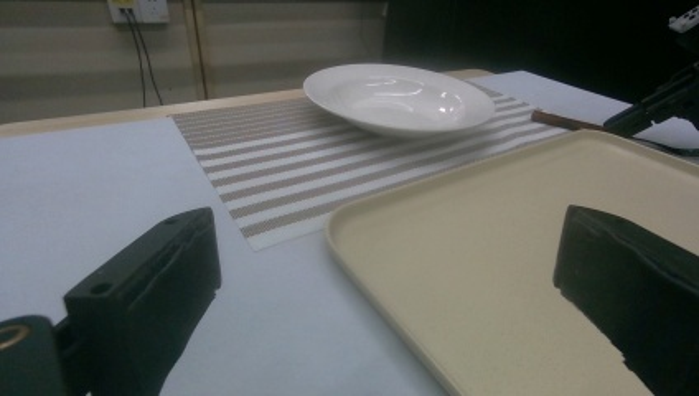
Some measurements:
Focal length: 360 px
1. What's nearer the camera in this picture, the spot at pixel column 582, row 274 or the spot at pixel column 157, row 101?
spot at pixel column 582, row 274
2. Estimate depth: the spot at pixel column 78, row 279. Use centimeters. Digits only.
19.8
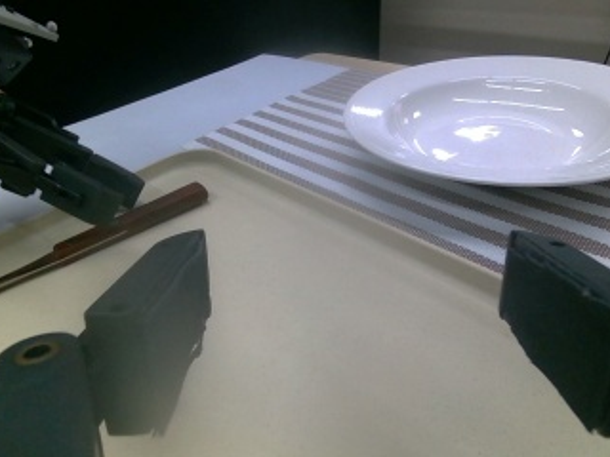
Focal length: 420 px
3. What's nearer the camera in this picture, the spot at pixel column 267, row 250 or the spot at pixel column 300, row 357?
spot at pixel column 300, row 357
4. Estimate depth: the spot at pixel column 25, row 113. Use centimeters. Digits only.
26.9
